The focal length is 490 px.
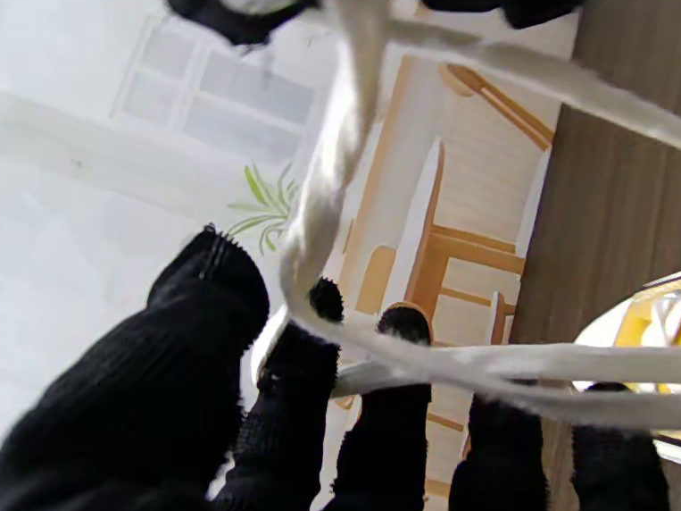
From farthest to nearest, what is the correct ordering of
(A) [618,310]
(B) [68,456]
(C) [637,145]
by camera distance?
(C) [637,145]
(A) [618,310]
(B) [68,456]

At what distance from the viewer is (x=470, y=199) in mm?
430

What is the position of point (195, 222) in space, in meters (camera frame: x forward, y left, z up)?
(0.384, 0.112, 0.025)

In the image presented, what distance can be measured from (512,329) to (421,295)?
8.6 cm

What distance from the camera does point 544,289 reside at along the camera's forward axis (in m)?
0.375

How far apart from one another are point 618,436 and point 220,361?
0.277 feet

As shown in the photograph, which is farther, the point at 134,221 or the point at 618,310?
the point at 134,221

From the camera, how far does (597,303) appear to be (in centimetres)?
30.6

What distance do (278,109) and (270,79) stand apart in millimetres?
26

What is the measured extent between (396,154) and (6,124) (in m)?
0.307

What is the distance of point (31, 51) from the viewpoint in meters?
0.389

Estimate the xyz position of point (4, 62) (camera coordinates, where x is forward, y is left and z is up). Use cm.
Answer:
(38.6, 26.0, 14.9)

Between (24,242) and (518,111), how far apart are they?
0.429 meters

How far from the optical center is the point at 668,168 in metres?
0.282

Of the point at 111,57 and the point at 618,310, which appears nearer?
the point at 618,310

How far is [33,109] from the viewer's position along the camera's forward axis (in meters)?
0.384

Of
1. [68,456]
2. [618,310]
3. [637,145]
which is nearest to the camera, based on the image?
[68,456]

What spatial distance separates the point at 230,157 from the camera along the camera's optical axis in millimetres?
395

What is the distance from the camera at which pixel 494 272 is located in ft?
1.383

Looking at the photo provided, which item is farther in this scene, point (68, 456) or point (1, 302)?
point (1, 302)

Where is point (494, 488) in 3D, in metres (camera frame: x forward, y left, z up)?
(0.095, -0.031, -0.046)

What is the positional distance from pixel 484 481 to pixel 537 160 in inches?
16.05

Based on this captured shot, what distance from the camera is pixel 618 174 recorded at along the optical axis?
326 mm
